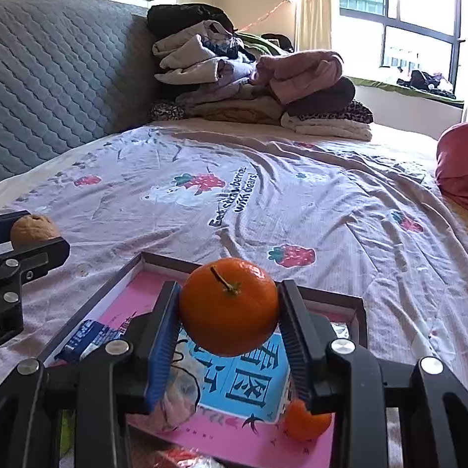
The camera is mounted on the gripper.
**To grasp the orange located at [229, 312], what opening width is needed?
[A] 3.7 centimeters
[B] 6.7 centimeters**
[A] 3.7 centimeters

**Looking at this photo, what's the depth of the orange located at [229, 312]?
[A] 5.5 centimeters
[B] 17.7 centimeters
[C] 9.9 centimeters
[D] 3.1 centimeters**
[C] 9.9 centimeters

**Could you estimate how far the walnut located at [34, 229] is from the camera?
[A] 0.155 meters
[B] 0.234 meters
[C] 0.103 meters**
[A] 0.155 meters

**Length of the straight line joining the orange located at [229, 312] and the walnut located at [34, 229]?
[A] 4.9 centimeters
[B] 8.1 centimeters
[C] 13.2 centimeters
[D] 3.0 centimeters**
[C] 13.2 centimeters

